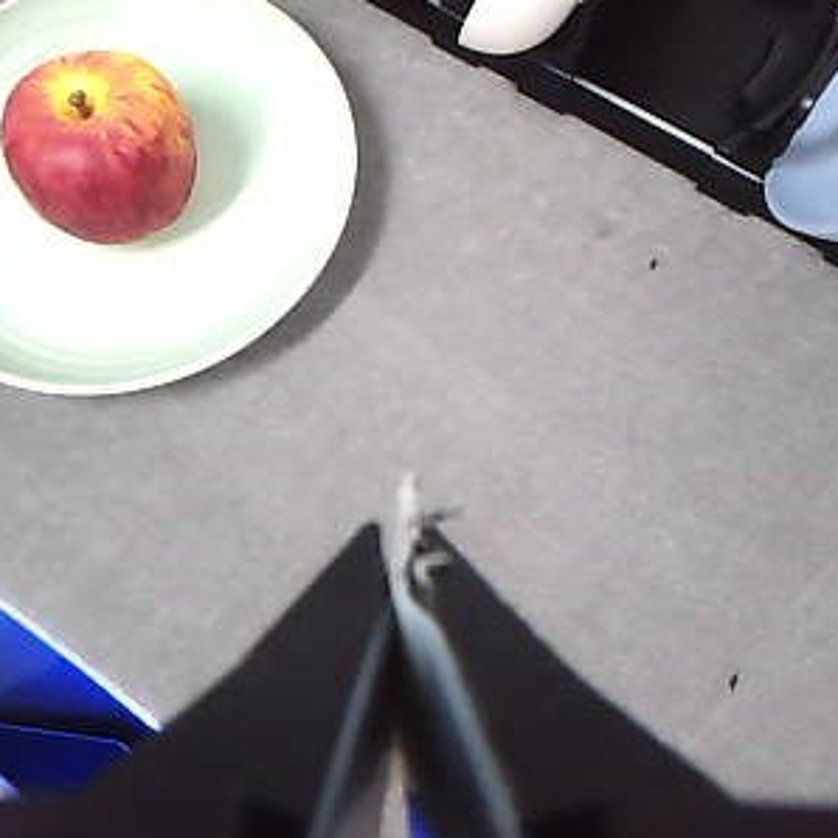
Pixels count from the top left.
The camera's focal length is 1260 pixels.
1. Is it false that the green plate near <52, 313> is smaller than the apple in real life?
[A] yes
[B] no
[A] yes
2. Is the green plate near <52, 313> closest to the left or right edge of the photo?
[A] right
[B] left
[B] left
